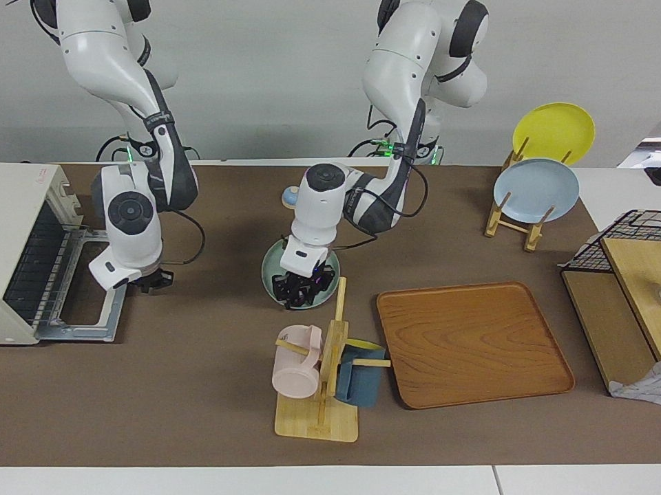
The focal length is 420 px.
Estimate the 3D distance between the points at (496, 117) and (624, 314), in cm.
120.4
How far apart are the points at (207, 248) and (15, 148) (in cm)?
138.7
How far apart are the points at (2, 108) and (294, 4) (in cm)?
125.8
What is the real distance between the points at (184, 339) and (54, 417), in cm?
28.3
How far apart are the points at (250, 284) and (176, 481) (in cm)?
43.0
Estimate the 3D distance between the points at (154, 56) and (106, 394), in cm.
80.8
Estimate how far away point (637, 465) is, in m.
0.80
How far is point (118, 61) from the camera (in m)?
0.70
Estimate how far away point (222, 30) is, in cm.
153.6
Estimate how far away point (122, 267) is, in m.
0.76
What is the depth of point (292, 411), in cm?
83.4
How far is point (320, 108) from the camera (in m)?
1.83
